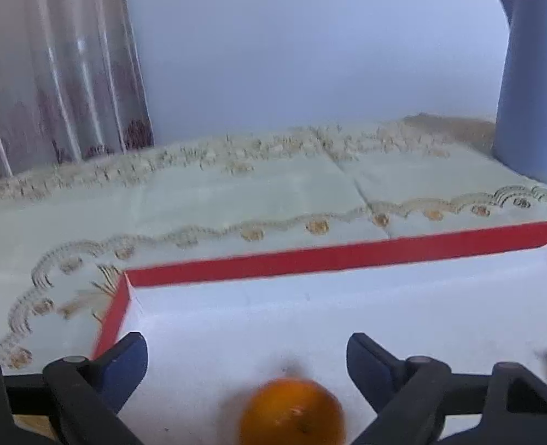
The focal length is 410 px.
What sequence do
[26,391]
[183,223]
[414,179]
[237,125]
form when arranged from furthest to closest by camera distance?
1. [237,125]
2. [414,179]
3. [183,223]
4. [26,391]

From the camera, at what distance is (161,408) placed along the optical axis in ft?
0.60

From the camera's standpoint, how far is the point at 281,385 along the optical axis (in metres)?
0.15

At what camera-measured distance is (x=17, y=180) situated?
0.48 meters

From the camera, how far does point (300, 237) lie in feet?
1.03

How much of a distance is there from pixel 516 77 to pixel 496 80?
24.76 inches

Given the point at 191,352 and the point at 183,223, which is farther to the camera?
the point at 183,223

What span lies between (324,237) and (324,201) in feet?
0.21

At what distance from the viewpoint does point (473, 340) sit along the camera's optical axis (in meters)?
0.21

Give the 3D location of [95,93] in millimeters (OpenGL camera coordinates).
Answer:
(-500, 373, -1047)

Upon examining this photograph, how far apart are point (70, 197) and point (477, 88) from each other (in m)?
0.97

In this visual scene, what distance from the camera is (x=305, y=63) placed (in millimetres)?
1013

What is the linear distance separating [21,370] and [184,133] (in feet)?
3.50

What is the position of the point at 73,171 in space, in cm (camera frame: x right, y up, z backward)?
(-25.7, 6.8, -48.1)

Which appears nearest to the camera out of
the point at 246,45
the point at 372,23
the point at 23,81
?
the point at 23,81

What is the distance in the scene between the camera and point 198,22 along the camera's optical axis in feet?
3.32

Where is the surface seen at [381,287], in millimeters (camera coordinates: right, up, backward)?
(68, -40, -248)

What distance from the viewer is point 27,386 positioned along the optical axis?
0.262 ft

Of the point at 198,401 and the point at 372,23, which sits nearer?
the point at 198,401

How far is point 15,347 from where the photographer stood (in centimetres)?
22.1

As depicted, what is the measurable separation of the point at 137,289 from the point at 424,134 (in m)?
0.43

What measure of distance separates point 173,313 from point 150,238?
0.10 meters

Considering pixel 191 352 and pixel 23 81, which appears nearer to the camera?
pixel 191 352
